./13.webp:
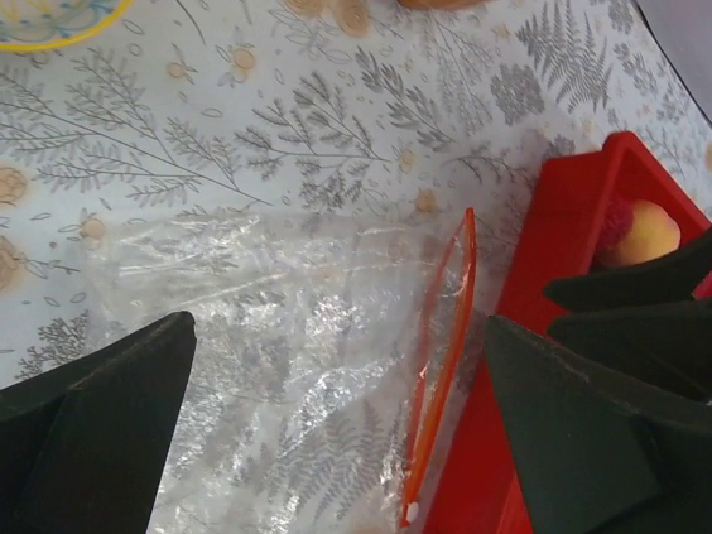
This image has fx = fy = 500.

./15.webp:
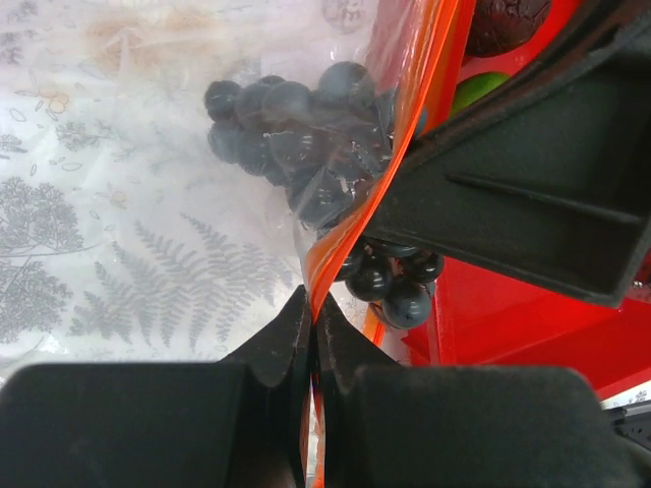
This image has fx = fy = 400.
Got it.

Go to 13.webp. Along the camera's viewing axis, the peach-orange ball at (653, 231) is 46 centimeters out.
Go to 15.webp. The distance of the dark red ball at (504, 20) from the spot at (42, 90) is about 29 centimeters.
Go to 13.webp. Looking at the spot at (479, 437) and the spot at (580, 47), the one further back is the spot at (580, 47).
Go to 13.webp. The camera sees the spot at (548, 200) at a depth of 45 centimeters.
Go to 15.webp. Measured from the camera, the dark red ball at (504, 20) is 25 centimeters away.
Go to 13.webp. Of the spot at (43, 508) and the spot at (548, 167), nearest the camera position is the spot at (43, 508).
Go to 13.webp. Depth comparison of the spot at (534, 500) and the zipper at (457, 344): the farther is the zipper at (457, 344).
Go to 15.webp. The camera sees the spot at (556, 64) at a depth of 10 centimeters.
